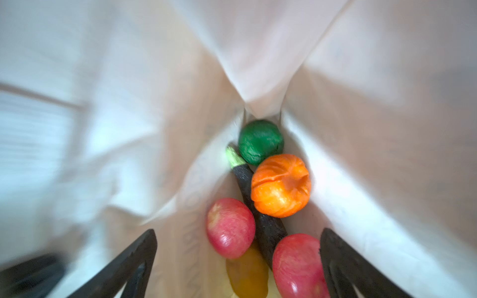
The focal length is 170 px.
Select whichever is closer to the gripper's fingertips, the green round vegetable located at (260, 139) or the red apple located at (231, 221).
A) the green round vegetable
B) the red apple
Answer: B
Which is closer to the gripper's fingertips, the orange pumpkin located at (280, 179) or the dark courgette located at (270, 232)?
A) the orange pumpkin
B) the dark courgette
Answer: A
